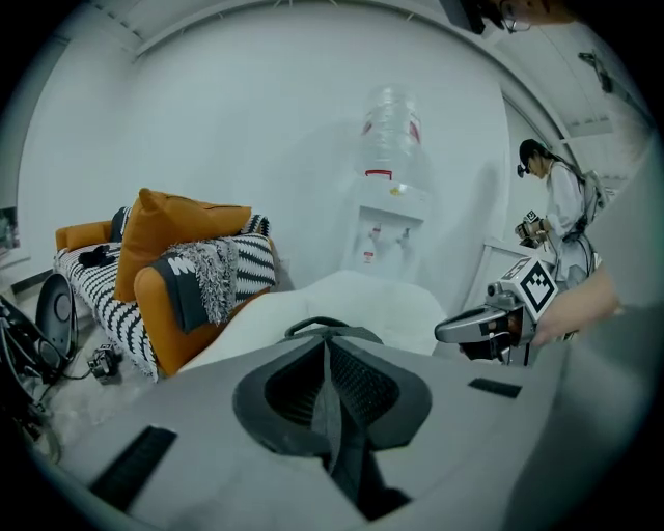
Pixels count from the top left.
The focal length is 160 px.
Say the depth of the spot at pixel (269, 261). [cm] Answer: I'd estimate 68cm.
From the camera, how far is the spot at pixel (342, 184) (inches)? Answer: Somewhere near 31in.
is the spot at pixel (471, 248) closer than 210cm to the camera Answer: Yes
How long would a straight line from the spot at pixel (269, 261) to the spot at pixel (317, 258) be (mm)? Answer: It's about 293mm.
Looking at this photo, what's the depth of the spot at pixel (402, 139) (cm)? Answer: It's roughly 47cm from the lens.
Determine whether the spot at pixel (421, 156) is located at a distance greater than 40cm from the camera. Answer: Yes
